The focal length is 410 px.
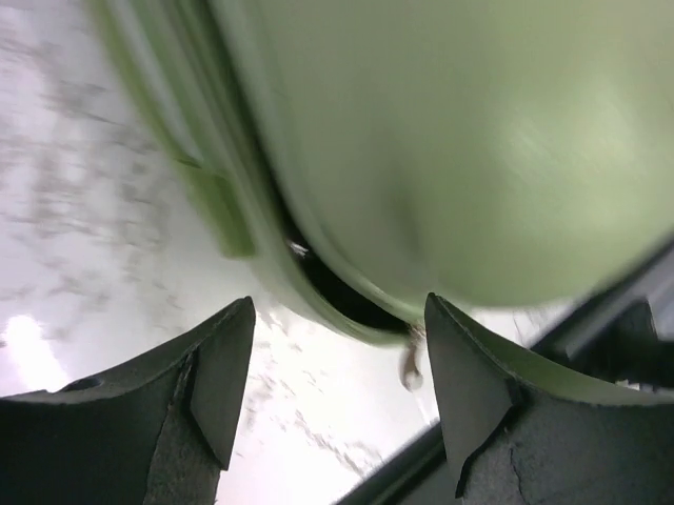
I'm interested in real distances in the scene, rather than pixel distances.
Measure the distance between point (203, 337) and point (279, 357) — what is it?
209 mm

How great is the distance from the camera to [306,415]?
1.027ft

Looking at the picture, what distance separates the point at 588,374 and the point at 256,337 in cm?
40.1

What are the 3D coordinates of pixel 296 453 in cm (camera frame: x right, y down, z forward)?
(-3.5, 15.0, 30.8)

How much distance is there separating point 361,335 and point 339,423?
0.160m

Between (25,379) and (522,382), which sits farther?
(25,379)

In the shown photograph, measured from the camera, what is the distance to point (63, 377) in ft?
0.786

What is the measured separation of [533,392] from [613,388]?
17mm

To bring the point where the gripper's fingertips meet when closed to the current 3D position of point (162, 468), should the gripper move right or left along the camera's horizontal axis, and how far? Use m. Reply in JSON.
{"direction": "left", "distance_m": 0.031}

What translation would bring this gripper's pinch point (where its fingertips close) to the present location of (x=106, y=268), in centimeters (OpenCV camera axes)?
(-14.4, -0.9, 10.3)

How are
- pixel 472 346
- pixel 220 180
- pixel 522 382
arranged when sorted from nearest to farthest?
1. pixel 522 382
2. pixel 472 346
3. pixel 220 180

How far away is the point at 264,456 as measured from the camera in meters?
0.296

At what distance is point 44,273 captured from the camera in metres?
0.237

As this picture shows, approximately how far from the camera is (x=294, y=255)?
0.177m

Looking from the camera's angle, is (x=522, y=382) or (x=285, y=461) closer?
(x=522, y=382)

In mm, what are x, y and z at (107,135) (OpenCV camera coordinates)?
(-147, -74, 255)

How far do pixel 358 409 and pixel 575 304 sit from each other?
1.015ft

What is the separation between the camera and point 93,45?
0.253 m

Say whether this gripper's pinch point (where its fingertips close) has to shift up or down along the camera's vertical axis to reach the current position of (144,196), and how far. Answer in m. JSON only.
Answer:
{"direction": "up", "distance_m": 0.056}

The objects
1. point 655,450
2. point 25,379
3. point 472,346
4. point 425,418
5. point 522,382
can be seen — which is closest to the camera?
point 655,450

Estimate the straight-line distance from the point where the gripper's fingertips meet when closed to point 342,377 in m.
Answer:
0.197

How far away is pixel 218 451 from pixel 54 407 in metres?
0.068

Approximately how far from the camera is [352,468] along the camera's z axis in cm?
33.0

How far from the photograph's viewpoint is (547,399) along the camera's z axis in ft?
0.201

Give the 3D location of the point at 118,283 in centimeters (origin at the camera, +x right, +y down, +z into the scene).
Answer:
(-14.0, 1.8, 25.5)

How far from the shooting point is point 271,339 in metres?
0.301
